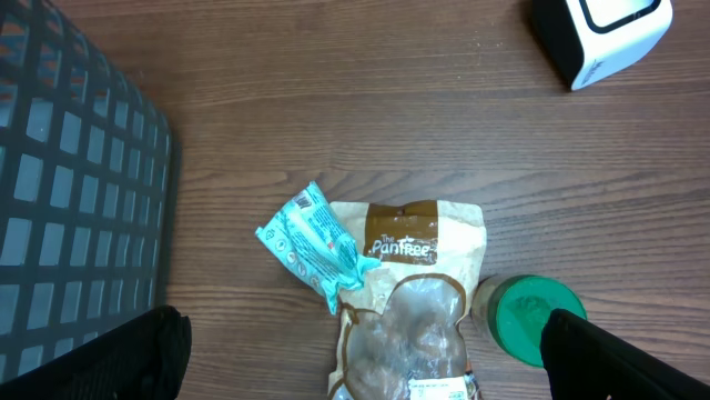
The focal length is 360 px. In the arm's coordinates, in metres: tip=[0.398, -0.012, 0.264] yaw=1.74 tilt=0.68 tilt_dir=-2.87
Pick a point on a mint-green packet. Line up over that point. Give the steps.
Mint-green packet: at (304, 235)
Going straight down, the gripper lands at: (373, 294)
Error right in the picture ≈ -0.065 m
Error up in the picture ≈ 0.054 m
Picture right, in the arm's axes = (cos(yaw), sin(yaw)) = (cos(1.74), sin(1.74)) = (-0.168, 0.986)
Picture up, in the arm's axes = (-sin(yaw), cos(yaw)) = (-0.986, -0.168)
Move = error right × picture right + error up × picture up = -0.065 × (-0.168, 0.986) + 0.054 × (-0.986, -0.168) = (-0.042, -0.073) m
Target = tip + move = (0.398, -0.012) + (-0.042, -0.073) = (0.356, -0.085) m
Distance to move = √((-0.042)² + (-0.073)²) = 0.084 m
Lined up to begin with (within 0.02 m)? 0.084 ≥ 0.02, so no
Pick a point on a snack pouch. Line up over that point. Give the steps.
Snack pouch: at (403, 359)
Going straight down, the gripper lands at: (373, 294)
Error right in the picture ≈ 0.025 m
Error up in the picture ≈ -0.053 m
Picture right, in the arm's axes = (cos(yaw), sin(yaw)) = (cos(1.74), sin(1.74)) = (-0.168, 0.986)
Picture up, in the arm's axes = (-sin(yaw), cos(yaw)) = (-0.986, -0.168)
Move = error right × picture right + error up × picture up = 0.025 × (-0.168, 0.986) + (-0.053) × (-0.986, -0.168) = (0.048, 0.034) m
Target = tip + move = (0.398, -0.012) + (0.048, 0.034) = (0.446, 0.022) m
Distance to move = √(0.048² + 0.034²) = 0.059 m
Lined up to begin with (within 0.02 m)? 0.059 ≥ 0.02, so no
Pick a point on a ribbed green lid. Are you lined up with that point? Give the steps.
Ribbed green lid: at (528, 295)
Going straight down, the gripper lands at: (373, 294)
Error right in the picture ≈ 0.116 m
Error up in the picture ≈ 0.003 m
Picture right, in the arm's axes = (cos(yaw), sin(yaw)) = (cos(1.74), sin(1.74)) = (-0.168, 0.986)
Picture up, in the arm's axes = (-sin(yaw), cos(yaw)) = (-0.986, -0.168)
Move = error right × picture right + error up × picture up = 0.116 × (-0.168, 0.986) + 0.003 × (-0.986, -0.168) = (-0.022, 0.114) m
Target = tip + move = (0.398, -0.012) + (-0.022, 0.114) = (0.376, 0.102) m
Distance to move = √((-0.022)² + 0.114²) = 0.116 m
Lined up (within 0.02 m)? 0.116 ≥ 0.02, so no
